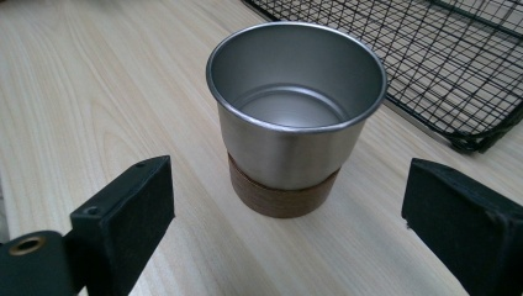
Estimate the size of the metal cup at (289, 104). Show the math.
Physical span ~ 7.3 cm
Endpoints: (221, 123), (385, 79)
Span in pixels = sqrt((385 - 221)**2 + (123 - 79)**2) = 170 px
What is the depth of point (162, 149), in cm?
19.4
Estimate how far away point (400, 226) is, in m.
0.161
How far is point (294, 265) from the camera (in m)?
0.147
